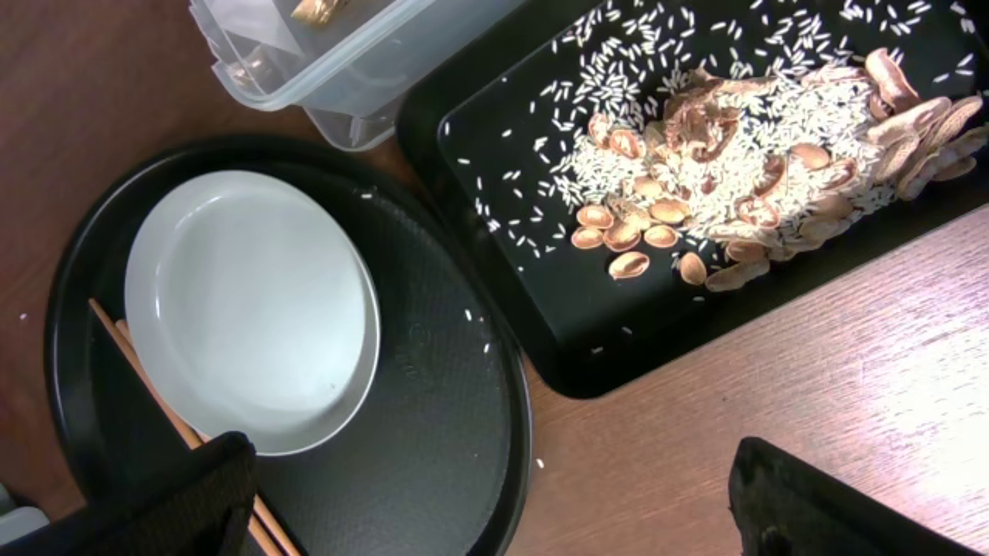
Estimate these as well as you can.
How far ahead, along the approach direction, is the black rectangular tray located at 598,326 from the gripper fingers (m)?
Close to 0.184 m.
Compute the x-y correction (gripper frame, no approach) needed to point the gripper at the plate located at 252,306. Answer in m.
In the gripper's frame, pointing the fingers straight at the plate located at 252,306 calls for a shift of 0.164 m left and 0.089 m down.
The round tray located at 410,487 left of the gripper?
yep
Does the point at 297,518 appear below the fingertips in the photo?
Yep.
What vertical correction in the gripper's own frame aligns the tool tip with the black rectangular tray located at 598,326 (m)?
Shift 0.077 m down.
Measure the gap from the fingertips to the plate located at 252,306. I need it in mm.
My estimate: 295 mm.
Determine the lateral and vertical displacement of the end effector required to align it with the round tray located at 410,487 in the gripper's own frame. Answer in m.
It's 0.055 m left and 0.198 m down in the gripper's frame.
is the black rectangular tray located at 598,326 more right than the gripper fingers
yep
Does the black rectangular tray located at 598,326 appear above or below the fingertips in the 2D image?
The black rectangular tray located at 598,326 appears above the fingertips in the 2D image.
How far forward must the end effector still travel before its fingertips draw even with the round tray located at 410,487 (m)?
0.176 m or so.
